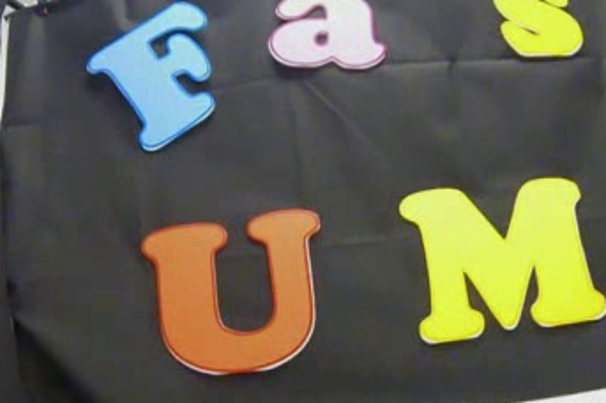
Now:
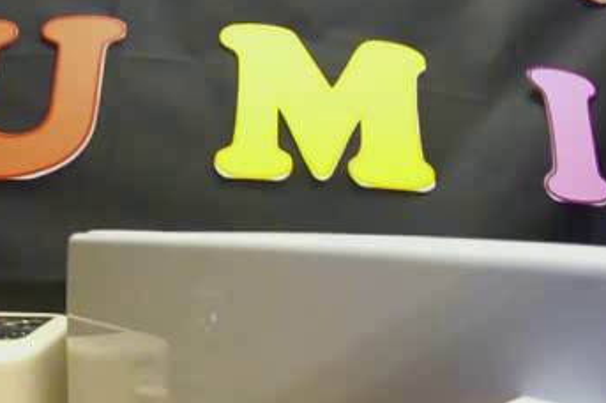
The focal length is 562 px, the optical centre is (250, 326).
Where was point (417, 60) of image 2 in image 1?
[572, 190]
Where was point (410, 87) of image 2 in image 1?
[571, 219]
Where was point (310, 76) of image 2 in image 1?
[484, 232]
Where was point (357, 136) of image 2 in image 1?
[534, 281]
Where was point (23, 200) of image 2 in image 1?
[266, 385]
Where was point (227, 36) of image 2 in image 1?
[405, 208]
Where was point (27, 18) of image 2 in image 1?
[231, 219]
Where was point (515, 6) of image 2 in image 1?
out of view
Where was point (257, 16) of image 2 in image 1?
[425, 181]
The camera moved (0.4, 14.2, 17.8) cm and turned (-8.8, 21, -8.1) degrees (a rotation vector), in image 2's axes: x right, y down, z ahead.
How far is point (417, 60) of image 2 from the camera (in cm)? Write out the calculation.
Same point in image 1: (572, 190)
Lens distortion: too large to triangulate
Depth ≈ 82.0 cm
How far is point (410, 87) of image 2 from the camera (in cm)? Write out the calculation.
Same point in image 1: (571, 219)
Lens distortion: too large to triangulate
Depth ≈ 82.1 cm
